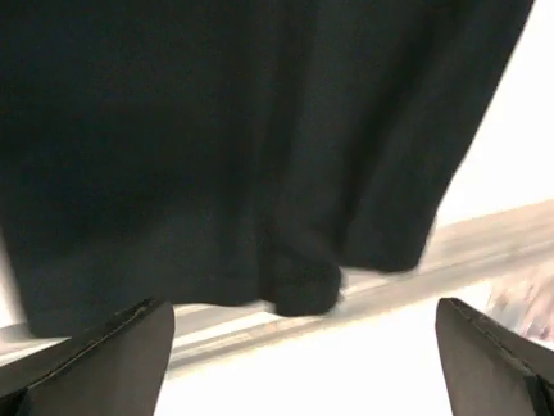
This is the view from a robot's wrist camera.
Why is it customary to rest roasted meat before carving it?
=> Resting allows the juices to redistribute, so that less liquid is lost when the meat is carved.
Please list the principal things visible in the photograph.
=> Dark fabric, two gripper fingers, a pale surface with greyish-beige bands
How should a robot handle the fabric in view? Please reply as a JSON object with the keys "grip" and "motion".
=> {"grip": "pinch a fold or edge gently between both fingers", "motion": "lift slowly to avoid snagging or stretching"}
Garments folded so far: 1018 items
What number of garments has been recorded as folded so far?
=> A total of 1018 items has been folded so far.
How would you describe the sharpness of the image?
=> Blurry and soft
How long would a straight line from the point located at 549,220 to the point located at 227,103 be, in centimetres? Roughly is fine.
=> 25 cm
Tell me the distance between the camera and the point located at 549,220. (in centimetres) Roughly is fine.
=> 33 cm
